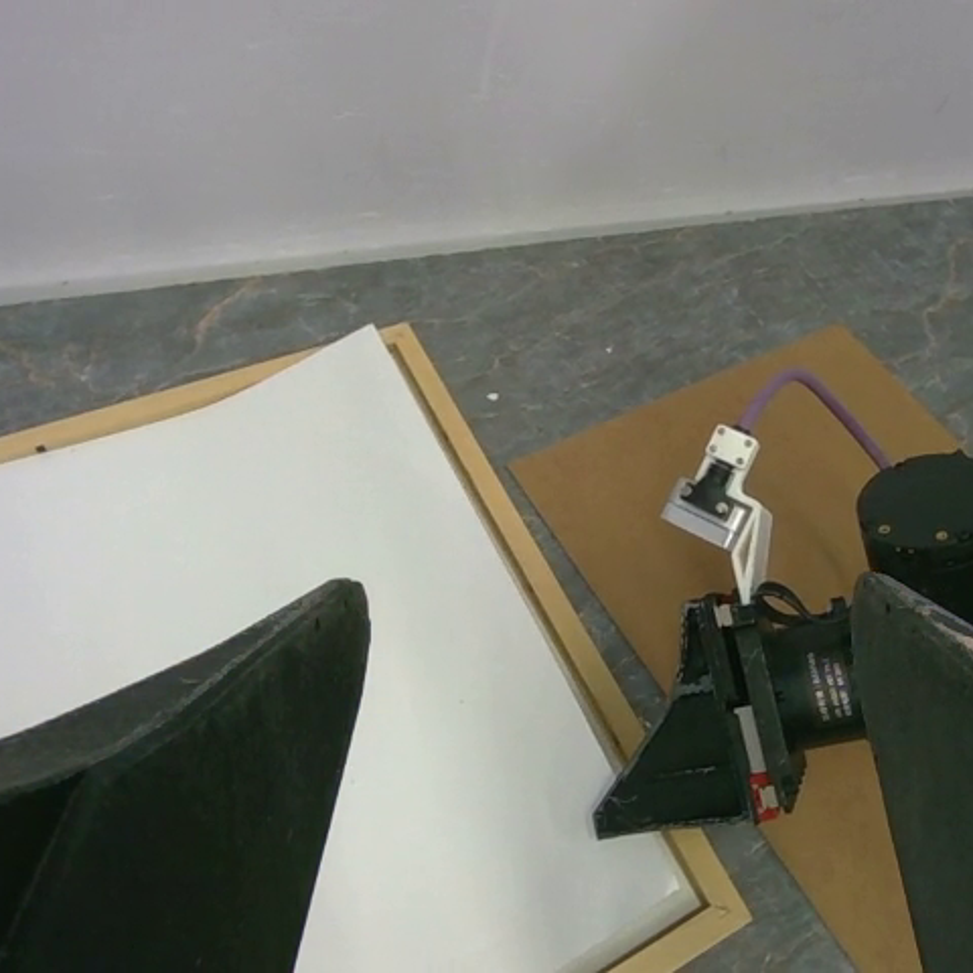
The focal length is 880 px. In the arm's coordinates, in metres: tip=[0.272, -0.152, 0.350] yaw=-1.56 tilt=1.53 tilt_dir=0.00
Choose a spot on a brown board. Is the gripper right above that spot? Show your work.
Brown board: at (601, 477)
Spot straight below the gripper: (508, 953)
Offset right in the image ≈ 0.042 m
Offset up in the image ≈ 0.283 m
Image right, in the arm's axes = (cos(yaw), sin(yaw)) = (cos(-1.56), sin(-1.56)) = (0.011, -1.000)
Image up, in the arm's axes = (-sin(yaw), cos(yaw)) = (1.000, 0.011)
Move = offset right × image right + offset up × image up = 0.042 × (0.011, -1.000) + 0.283 × (1.000, 0.011) = (0.283, -0.039) m
Goal = tip + move = (0.272, -0.152) + (0.283, -0.039) = (0.555, -0.191) m
Distance to move = √(0.283² + (-0.039)²) = 0.286 m
Lined up (within 0.02 m)? 0.286 ≥ 0.02, so no
